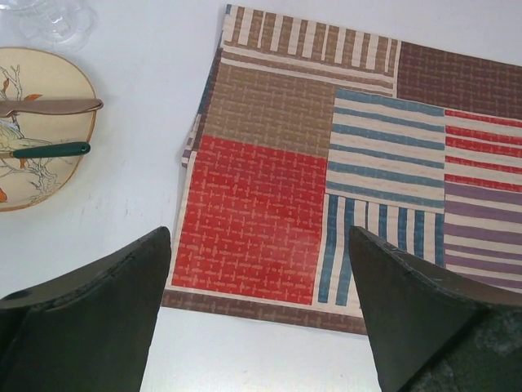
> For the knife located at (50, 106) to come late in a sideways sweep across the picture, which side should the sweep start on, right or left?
right
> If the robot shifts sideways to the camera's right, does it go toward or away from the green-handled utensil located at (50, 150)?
away from
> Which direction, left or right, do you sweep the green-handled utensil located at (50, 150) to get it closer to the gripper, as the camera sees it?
right
